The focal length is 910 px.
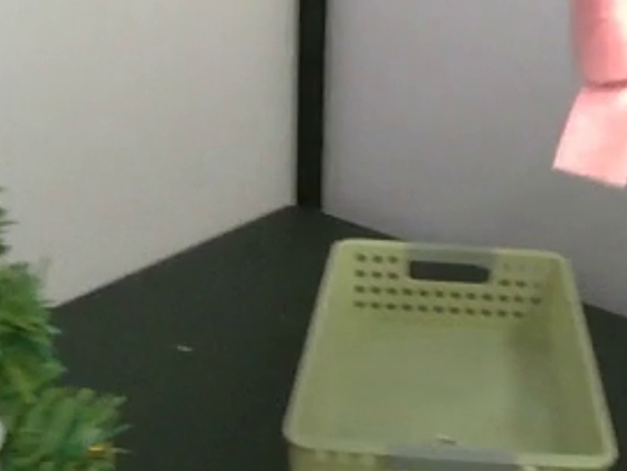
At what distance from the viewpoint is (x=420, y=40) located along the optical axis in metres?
0.99

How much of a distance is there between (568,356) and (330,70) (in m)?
0.51

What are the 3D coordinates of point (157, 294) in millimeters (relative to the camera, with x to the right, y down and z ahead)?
(-151, 56, 920)

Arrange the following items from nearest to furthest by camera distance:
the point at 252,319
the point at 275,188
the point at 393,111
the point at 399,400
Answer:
the point at 399,400, the point at 252,319, the point at 393,111, the point at 275,188

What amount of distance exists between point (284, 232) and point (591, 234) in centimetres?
34.6

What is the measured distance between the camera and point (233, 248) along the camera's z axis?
1.01m

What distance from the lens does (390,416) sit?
28.80 inches

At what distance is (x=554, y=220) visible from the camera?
956mm

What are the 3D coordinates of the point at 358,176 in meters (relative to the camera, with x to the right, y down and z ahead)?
(0.057, -0.074, 1.118)

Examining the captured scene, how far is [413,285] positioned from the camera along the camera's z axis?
837mm

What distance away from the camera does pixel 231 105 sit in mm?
1031

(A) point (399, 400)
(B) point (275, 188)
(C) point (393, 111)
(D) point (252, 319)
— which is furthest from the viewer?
(B) point (275, 188)

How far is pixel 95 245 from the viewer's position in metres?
0.95

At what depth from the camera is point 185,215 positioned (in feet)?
3.39

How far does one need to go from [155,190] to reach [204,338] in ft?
0.70

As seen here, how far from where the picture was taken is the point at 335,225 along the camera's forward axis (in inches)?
42.25

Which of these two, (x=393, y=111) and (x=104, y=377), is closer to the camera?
(x=104, y=377)

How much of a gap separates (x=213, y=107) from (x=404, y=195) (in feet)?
0.81

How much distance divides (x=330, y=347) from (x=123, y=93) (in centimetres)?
34.5

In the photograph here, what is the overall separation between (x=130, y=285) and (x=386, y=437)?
34.6cm

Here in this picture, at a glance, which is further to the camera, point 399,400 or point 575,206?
point 575,206

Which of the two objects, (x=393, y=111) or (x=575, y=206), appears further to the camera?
(x=393, y=111)

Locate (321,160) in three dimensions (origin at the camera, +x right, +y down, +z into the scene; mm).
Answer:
(12, -96, 1146)
